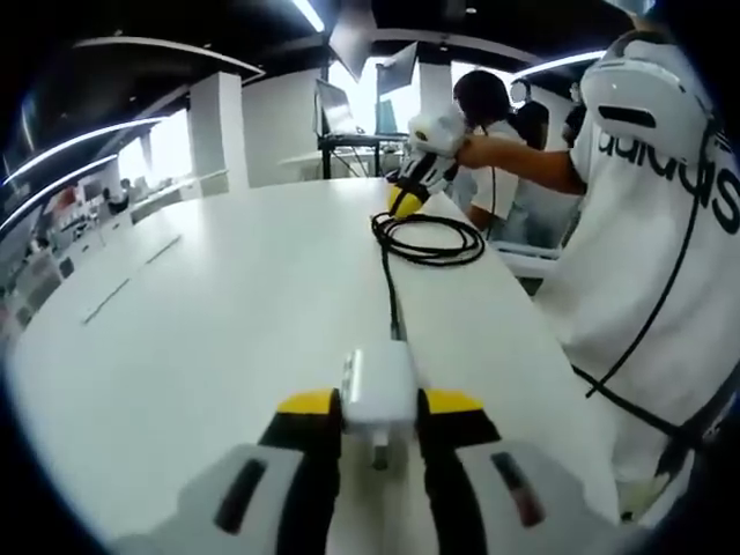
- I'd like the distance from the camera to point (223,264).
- Point (223,264) sits 284 mm from the camera.
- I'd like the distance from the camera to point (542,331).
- Point (542,331) sits 170 mm from the camera.
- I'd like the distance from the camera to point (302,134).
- Point (302,134) sits 4204 mm from the camera.
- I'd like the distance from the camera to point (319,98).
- Point (319,98) sits 684 mm from the camera.
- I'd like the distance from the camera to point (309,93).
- Point (309,93) sits 3733 mm from the camera.
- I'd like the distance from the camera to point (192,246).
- Point (192,246) sits 347 mm from the camera.
